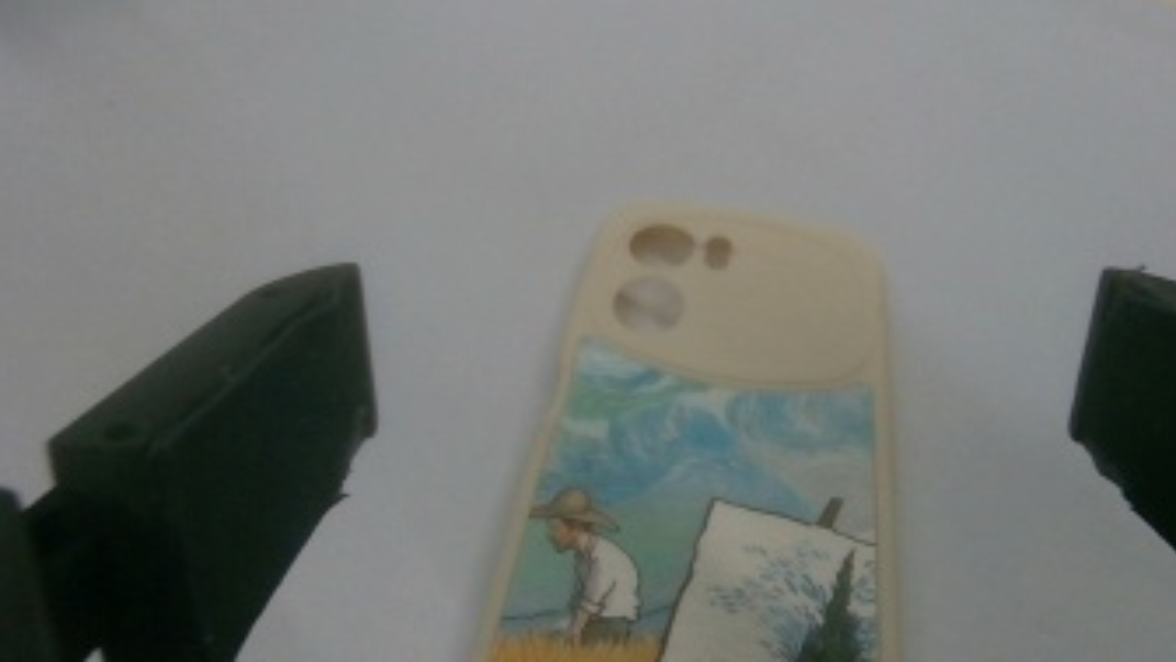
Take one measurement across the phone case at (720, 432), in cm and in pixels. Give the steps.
Real size ≈ 7.9 cm
Opposite edges: (540, 432), (890, 432)
Apparent size = 890 - 540 = 350 px
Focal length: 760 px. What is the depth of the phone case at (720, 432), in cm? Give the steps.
Distance = focal length × real size / apparent size = 760 × 7.9 / 350 = 17.2 cm
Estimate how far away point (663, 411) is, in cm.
17.3
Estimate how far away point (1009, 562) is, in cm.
16.7
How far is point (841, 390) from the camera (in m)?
0.18
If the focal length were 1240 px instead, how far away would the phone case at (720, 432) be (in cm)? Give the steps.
Distance = focal length × real size / apparent size = 1240 × 7.9 / 350 = 28.0 cm
